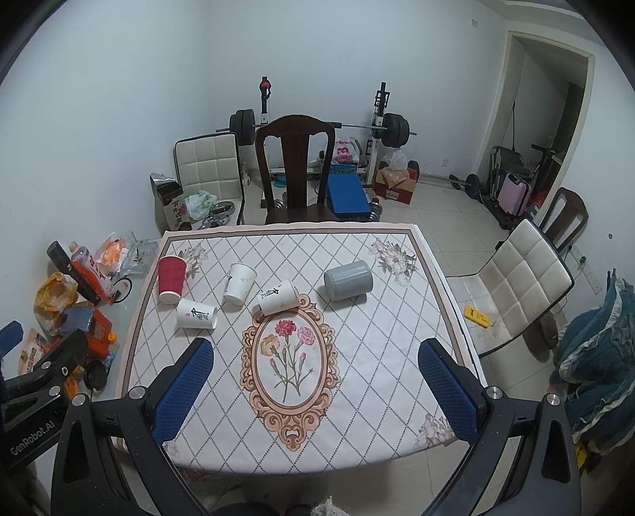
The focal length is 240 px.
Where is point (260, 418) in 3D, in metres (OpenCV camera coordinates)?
(-0.113, 0.301, 0.423)

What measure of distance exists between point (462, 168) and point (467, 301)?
238.0 cm

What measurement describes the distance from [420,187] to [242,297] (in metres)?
2.578

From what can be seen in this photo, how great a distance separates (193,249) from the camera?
71.8 centimetres

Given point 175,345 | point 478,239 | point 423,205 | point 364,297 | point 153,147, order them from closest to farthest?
point 175,345 < point 364,297 < point 153,147 < point 478,239 < point 423,205

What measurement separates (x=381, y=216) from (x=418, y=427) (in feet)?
6.059

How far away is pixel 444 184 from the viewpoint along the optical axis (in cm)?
263.4

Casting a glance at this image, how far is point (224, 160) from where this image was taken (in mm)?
1274

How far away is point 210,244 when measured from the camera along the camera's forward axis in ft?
2.411

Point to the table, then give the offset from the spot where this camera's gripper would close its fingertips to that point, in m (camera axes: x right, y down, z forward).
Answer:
[397,254], offset (0.254, -0.083, 0.606)

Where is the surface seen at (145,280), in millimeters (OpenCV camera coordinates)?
(-530, 32, 626)

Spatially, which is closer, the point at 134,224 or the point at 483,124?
the point at 134,224

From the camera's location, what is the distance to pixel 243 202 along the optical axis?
4.738 feet

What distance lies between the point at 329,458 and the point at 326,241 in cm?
59.5

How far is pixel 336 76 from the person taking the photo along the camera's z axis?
1651mm

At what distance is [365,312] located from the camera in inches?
23.57

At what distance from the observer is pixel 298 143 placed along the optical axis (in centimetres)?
116.1

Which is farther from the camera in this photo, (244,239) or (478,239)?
(478,239)
